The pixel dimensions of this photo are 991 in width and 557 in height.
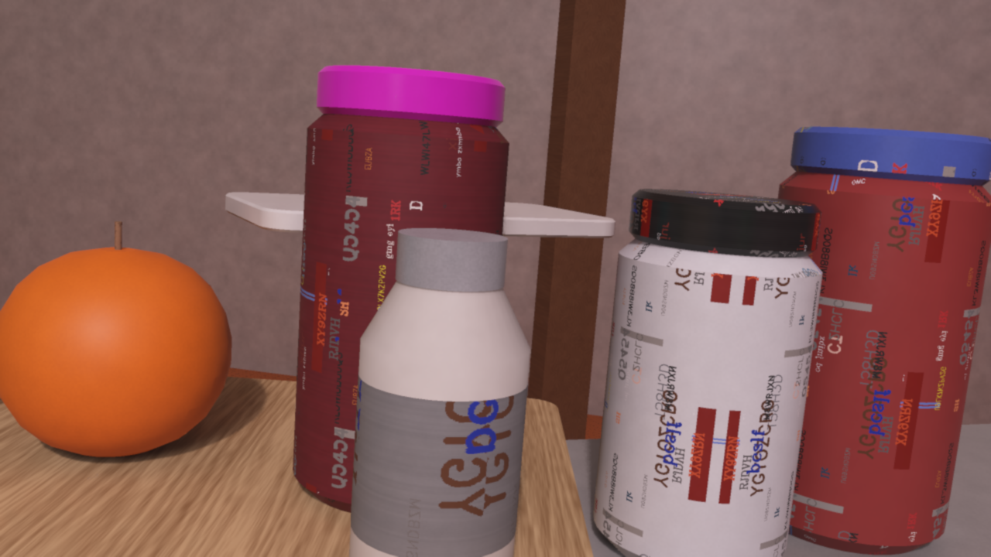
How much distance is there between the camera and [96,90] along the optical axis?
3.042m

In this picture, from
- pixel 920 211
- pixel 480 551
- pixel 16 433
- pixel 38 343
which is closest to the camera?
pixel 480 551

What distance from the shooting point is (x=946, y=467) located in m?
0.290

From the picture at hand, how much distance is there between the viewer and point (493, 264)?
0.769 ft

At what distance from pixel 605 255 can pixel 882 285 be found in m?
2.511

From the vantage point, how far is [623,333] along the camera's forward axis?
269mm

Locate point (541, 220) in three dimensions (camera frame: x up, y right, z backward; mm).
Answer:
(25, 19, -376)

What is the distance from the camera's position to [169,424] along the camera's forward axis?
0.312m

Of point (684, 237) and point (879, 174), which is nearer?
point (684, 237)

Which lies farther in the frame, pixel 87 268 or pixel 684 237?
pixel 87 268

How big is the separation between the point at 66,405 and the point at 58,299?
0.116 ft

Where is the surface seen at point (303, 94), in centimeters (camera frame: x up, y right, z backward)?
(59.8, -62.4, -289.8)

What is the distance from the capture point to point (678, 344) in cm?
25.3

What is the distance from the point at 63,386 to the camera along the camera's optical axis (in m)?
0.291

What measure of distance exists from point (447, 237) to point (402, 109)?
5.4 centimetres

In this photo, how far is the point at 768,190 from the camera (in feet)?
8.703

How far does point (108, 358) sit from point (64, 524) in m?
0.053
